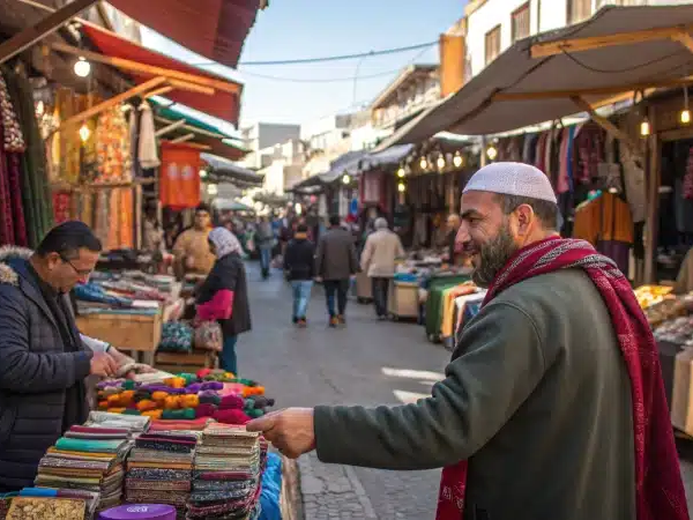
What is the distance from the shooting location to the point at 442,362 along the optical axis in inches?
466

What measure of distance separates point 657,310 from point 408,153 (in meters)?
10.2

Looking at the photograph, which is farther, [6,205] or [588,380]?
[6,205]

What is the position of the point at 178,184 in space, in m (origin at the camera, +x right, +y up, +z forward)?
(-3.02, 1.36, 15.38)

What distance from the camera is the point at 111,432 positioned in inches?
130

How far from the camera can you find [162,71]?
815 centimetres

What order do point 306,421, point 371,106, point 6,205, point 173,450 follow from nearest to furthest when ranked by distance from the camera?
point 306,421 → point 173,450 → point 6,205 → point 371,106

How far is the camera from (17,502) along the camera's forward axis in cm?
278

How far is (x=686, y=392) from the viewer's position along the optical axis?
7020 mm

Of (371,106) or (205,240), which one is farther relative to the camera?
(371,106)

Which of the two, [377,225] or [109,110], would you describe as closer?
[109,110]

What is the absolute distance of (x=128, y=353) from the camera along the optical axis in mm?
8722

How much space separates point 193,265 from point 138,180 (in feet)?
7.25

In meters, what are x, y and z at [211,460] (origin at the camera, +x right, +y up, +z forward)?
(-0.51, -0.76, 3.24)

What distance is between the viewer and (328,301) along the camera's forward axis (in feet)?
52.1

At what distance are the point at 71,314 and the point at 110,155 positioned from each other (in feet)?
15.3

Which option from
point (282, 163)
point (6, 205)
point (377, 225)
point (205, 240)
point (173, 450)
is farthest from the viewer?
point (282, 163)

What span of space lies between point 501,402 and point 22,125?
15.2ft

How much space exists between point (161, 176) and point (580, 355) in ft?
45.3

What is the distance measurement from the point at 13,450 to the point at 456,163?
43.3ft

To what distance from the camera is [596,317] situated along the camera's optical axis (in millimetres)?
2343

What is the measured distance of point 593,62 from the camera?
24.8ft

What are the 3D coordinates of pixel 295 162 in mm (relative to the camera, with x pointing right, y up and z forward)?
(-4239, 8046, 70568)
